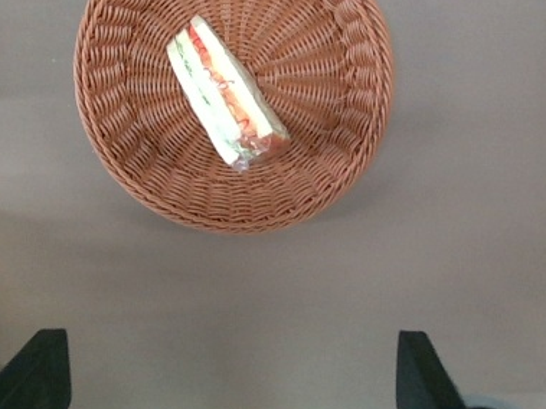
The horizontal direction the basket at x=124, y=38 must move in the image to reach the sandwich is right.
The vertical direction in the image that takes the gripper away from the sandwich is down.
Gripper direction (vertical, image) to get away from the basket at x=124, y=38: down.
